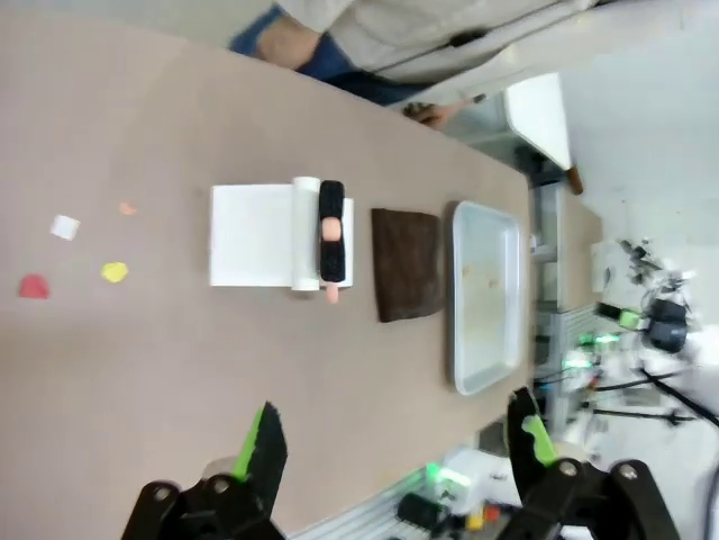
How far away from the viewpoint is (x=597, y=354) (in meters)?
1.977

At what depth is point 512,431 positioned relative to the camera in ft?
0.366

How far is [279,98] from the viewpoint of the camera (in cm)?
45.2

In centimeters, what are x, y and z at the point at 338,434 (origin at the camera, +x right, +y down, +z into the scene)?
(-2.7, 21.2, 51.7)

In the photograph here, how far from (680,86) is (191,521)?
11.391 feet

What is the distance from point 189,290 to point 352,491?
0.369m

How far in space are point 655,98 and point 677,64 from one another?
50.9 centimetres

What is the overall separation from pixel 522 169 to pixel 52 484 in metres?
3.696

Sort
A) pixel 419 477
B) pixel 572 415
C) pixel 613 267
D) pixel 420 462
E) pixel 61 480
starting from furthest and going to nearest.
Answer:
pixel 613 267 → pixel 572 415 → pixel 419 477 → pixel 420 462 → pixel 61 480

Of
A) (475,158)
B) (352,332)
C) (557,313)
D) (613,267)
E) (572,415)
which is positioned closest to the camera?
(352,332)

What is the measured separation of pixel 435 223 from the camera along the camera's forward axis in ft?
2.174

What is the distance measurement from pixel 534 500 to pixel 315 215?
32.8 centimetres

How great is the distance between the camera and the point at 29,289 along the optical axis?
263 millimetres

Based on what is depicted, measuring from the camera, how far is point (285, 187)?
1.276 feet

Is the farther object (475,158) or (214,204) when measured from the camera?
(475,158)

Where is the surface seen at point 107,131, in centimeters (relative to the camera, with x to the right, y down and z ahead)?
(-23.2, -13.3, 30.9)

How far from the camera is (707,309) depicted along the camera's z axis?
2500 mm

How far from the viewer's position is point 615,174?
3.134m

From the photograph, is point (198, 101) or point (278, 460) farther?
point (198, 101)

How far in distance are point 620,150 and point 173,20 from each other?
3632 mm

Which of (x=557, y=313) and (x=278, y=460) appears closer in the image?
(x=278, y=460)

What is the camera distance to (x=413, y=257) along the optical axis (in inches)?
24.31

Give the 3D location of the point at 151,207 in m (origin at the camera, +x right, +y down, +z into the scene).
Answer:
(-0.195, -0.064, 0.346)
